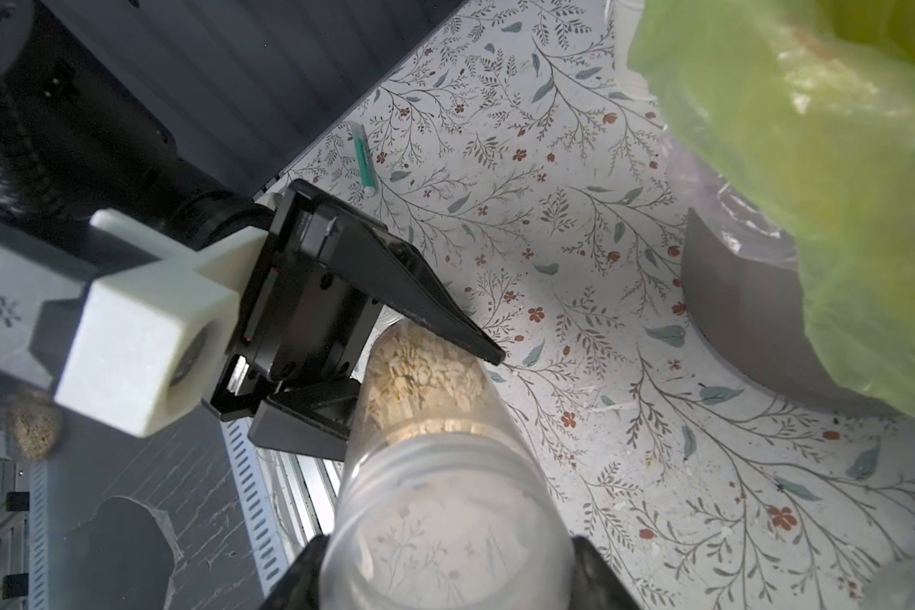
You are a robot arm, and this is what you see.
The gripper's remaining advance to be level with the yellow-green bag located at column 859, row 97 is 0.05 m.
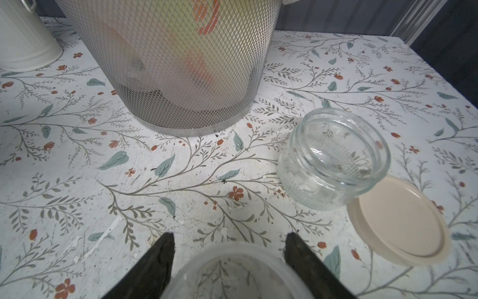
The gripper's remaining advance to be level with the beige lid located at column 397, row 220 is 0.05 m.
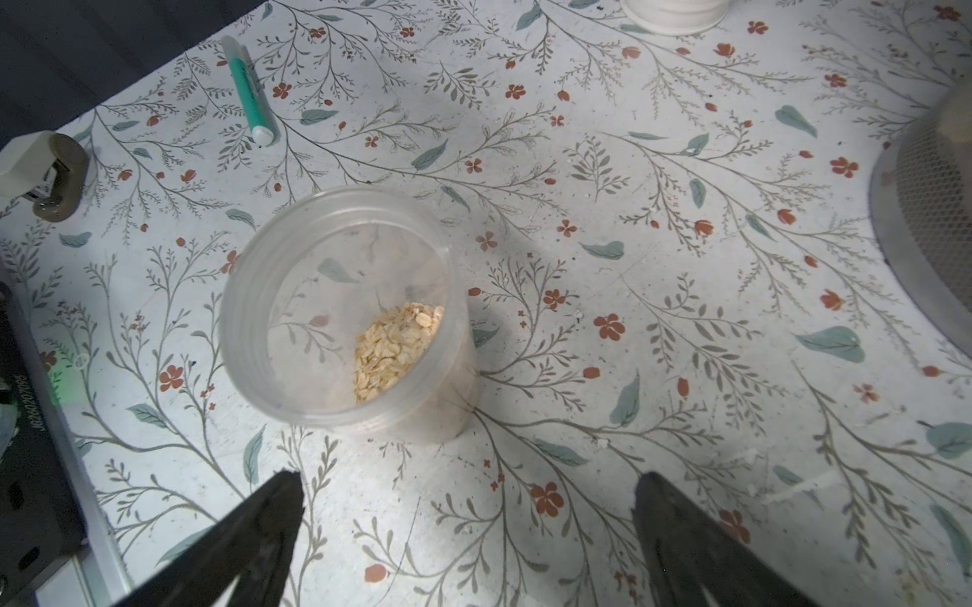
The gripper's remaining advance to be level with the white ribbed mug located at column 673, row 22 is 0.29 m.
